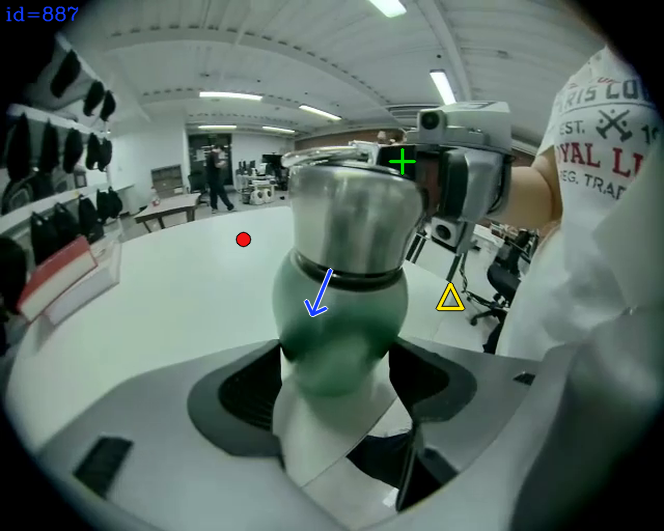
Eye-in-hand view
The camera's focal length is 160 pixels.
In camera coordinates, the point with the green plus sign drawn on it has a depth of 11.6 cm.
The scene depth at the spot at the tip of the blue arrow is 6.2 cm.
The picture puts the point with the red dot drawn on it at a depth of 31.3 cm.
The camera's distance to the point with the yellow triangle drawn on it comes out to 21.5 cm.
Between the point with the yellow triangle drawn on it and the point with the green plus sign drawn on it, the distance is 21.7 cm.
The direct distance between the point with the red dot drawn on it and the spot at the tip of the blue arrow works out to 32.2 cm.
